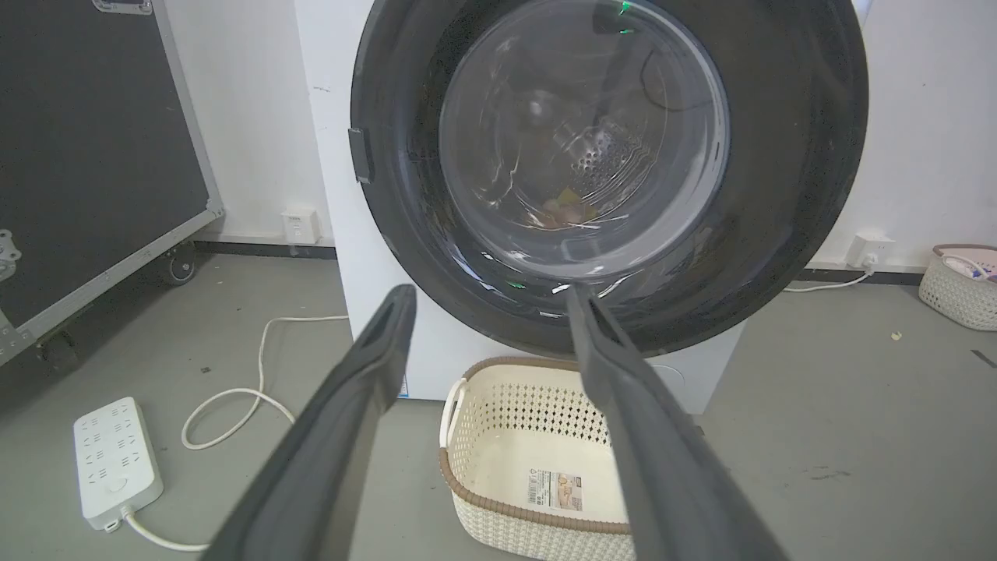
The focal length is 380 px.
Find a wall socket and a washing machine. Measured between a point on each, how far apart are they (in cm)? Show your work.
Wall socket: pixel (870, 244), depth: about 106.0 cm
Washing machine: pixel (604, 145), depth: about 48.7 cm
Gap in the image plane: about 95.2 cm
Depth gap = 106.0 - 48.7 = 57.3 cm
Straight-line distance = sqrt(gap in the image plane^2 + depth gap^2) = sqrt(95.2^2 + 57.3^2) = 111.1 cm
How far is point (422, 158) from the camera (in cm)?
47.3
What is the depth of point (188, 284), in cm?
109.0
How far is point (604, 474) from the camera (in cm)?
61.0
